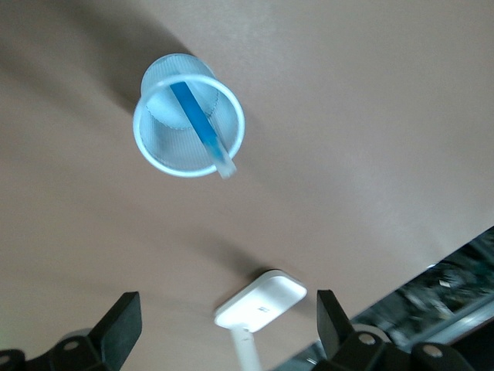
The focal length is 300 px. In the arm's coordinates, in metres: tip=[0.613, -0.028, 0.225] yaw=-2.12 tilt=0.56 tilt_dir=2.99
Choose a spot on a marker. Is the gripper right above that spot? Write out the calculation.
Marker: pixel (197, 115)
Spot straight below the gripper: (198, 162)
Offset right in the image: about 0.006 m
Offset up in the image: about 0.039 m
Image right, in the arm's axes = (cos(yaw), sin(yaw)) = (cos(-2.12), sin(-2.12)) = (-0.522, -0.853)
Image up, in the arm's axes = (-sin(yaw), cos(yaw)) = (0.853, -0.522)
Move = offset right * image right + offset up * image up = 0.006 * (-0.522, -0.853) + 0.039 * (0.853, -0.522) = (0.030, -0.025) m
Goal = tip + move = (0.613, -0.028) + (0.030, -0.025) = (0.643, -0.053) m
Distance to move = sqrt(0.030^2 + (-0.025)^2) = 0.039 m
Lined up (within 0.02 m)? 0.039 >= 0.02, so no
